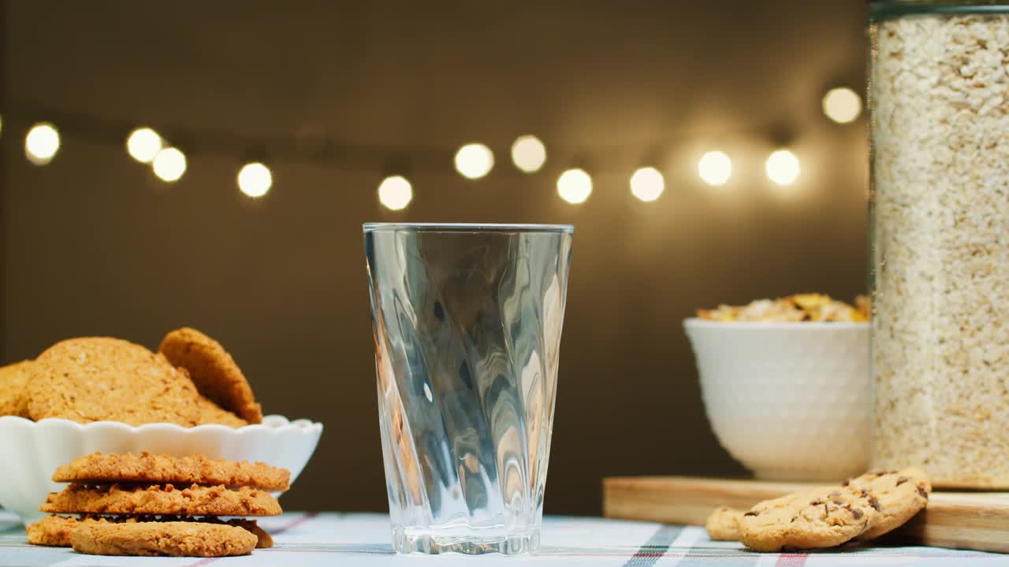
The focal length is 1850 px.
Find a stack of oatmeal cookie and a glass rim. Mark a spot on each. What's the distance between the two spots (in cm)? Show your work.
Stack of oatmeal cookie: pixel (161, 505), depth ≈ 75.9 cm
Glass rim: pixel (472, 226), depth ≈ 73.1 cm
Offset in the image plane ≈ 17.2 cm
Depth offset = 75.9 - 73.1 = 2.8 cm
Straight-line distance = √(offset in the image plane² + depth offset²) = √(17.2² + 2.8²) = 17.4 cm
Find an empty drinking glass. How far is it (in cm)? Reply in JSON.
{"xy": [467, 377], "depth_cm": 73.4}
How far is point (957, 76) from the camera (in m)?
0.891
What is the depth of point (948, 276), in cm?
88.6
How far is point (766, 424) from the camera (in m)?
0.995
